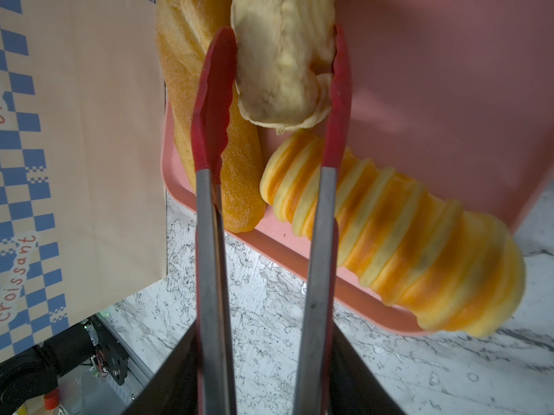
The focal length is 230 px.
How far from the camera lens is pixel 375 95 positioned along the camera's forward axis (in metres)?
0.149

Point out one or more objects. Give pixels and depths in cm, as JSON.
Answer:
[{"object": "pale roll", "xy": [280, 61], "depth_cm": 10.5}]

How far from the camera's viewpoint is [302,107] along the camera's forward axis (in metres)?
0.110

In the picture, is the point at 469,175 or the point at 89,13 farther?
the point at 89,13

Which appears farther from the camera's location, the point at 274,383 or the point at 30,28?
the point at 274,383

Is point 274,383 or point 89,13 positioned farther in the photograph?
point 274,383

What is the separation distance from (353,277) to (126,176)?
225 mm

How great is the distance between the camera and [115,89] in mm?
199

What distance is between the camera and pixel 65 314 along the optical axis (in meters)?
0.203

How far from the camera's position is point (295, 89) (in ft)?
0.350

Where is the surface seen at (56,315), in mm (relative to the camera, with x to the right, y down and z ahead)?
(-195, 90, 197)

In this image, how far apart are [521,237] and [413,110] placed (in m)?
0.088

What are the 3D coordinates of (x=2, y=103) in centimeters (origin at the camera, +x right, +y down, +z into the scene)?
(-18.4, -6.5, 14.3)

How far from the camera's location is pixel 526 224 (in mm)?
134

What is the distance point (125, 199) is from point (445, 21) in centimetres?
27.6

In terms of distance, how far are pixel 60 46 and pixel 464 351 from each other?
1.139 feet

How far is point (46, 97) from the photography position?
161mm

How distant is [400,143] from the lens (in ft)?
0.487
